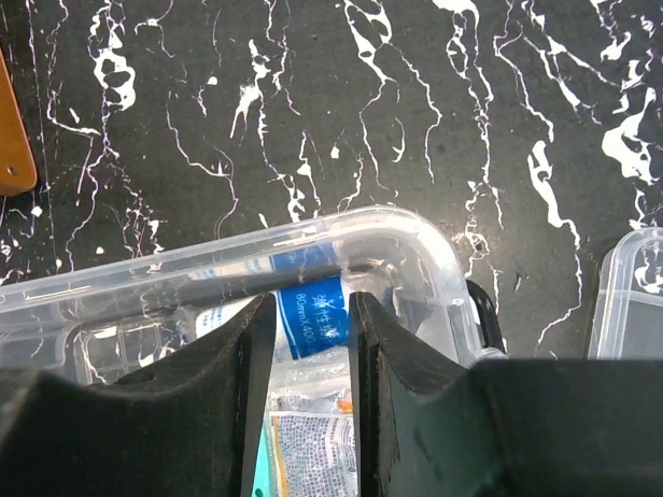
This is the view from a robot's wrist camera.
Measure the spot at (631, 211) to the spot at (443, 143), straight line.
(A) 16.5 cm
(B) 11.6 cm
(B) 11.6 cm
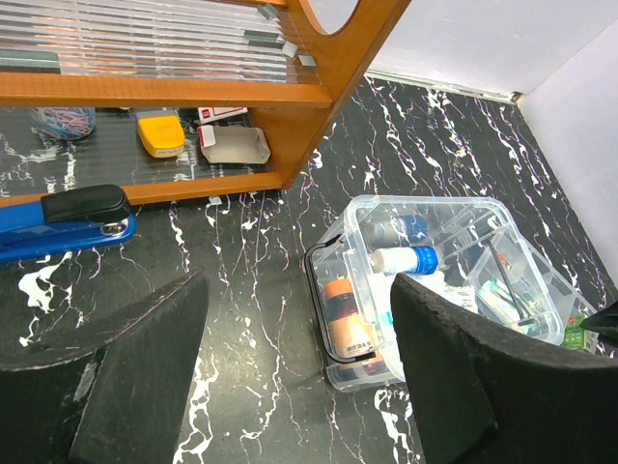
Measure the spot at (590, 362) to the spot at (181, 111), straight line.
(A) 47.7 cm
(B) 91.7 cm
(A) 47.7 cm
